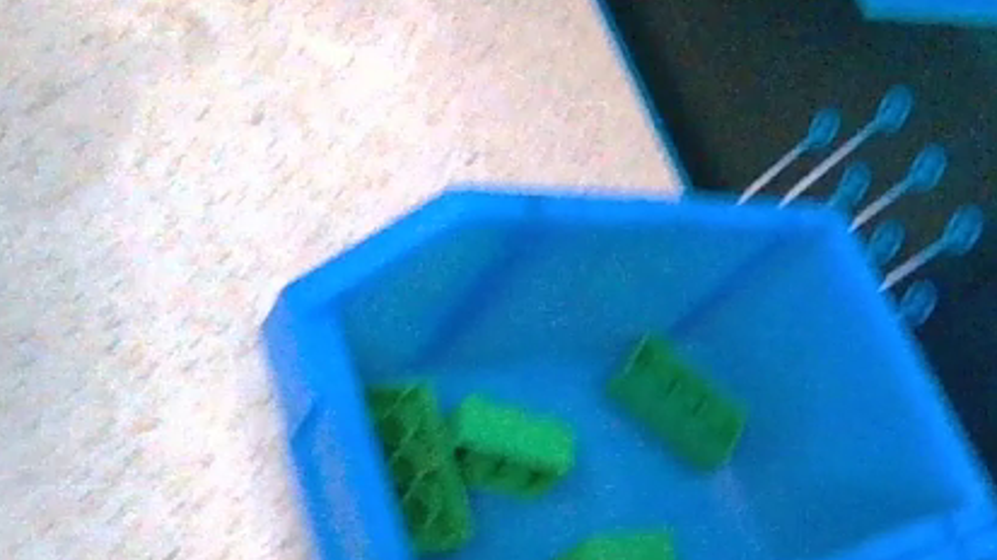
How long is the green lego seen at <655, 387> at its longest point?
6.4 centimeters
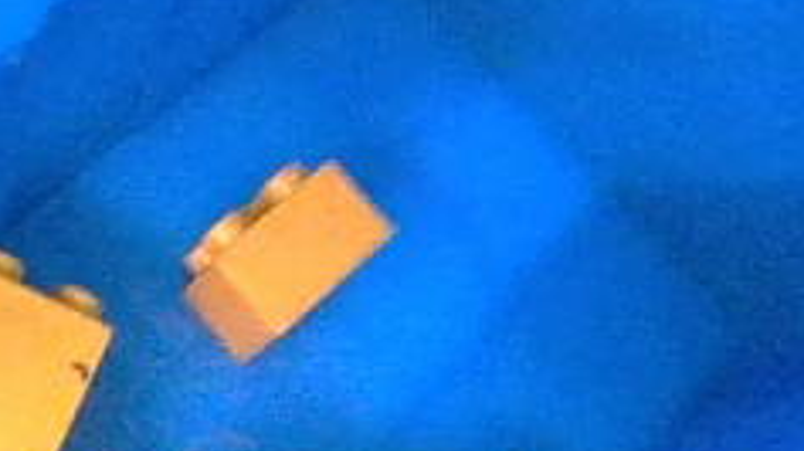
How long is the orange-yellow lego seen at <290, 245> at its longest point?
3.9 centimeters
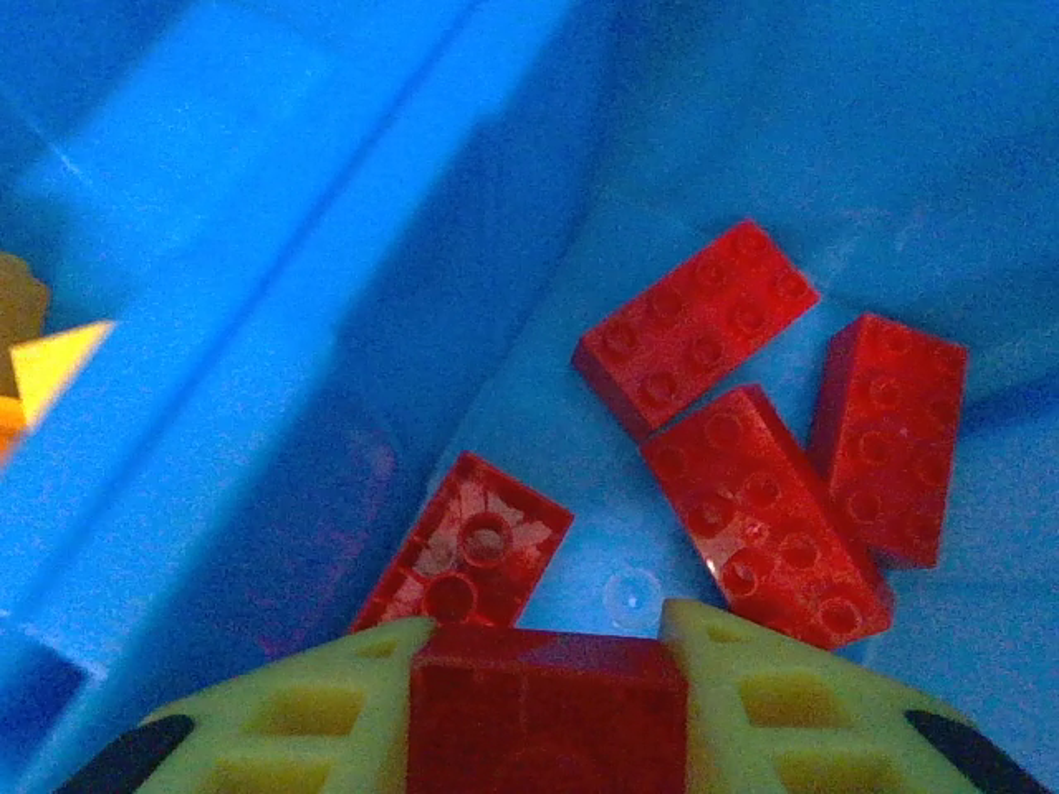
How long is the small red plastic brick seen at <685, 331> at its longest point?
6.5 centimeters
